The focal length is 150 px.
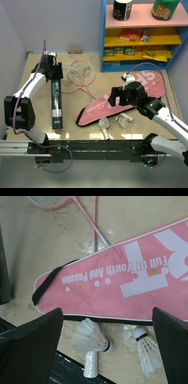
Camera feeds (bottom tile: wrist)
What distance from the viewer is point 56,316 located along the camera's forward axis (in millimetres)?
133

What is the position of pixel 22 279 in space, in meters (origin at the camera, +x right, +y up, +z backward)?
(-0.196, 0.028, -0.440)

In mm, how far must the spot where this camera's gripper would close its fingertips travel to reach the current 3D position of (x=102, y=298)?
155

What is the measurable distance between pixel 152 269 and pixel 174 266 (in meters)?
0.038

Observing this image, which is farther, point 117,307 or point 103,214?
point 103,214

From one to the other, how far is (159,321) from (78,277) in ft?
0.757

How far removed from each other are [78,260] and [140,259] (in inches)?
5.05

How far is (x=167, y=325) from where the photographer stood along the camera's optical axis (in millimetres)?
106

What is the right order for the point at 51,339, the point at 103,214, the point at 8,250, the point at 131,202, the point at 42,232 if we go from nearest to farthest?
the point at 51,339
the point at 131,202
the point at 103,214
the point at 42,232
the point at 8,250

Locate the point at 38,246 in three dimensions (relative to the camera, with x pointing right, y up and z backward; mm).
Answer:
(-146, 114, -420)

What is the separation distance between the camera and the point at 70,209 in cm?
38.2

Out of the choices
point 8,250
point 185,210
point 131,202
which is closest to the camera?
point 185,210

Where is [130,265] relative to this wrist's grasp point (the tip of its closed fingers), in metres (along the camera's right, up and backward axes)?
(0.056, 0.066, -0.135)

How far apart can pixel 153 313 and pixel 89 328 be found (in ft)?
0.553

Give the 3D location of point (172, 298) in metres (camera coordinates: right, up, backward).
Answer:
(0.134, -0.014, -0.251)

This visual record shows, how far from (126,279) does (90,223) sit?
0.170 m

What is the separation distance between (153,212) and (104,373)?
359 mm

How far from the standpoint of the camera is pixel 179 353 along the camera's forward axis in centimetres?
8.7

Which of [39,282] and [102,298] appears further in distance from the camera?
[39,282]

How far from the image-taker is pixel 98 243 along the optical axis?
0.349 metres

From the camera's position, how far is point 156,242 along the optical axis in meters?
0.272

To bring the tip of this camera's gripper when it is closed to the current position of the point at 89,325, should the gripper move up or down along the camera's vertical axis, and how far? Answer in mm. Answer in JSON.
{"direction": "down", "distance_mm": 47}

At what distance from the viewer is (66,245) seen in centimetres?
38.4

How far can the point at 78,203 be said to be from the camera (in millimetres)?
358

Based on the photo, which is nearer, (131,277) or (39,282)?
(131,277)

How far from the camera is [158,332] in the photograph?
125 millimetres

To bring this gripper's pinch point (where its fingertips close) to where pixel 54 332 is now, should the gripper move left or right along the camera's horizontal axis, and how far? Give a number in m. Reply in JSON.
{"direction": "left", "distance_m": 0.045}
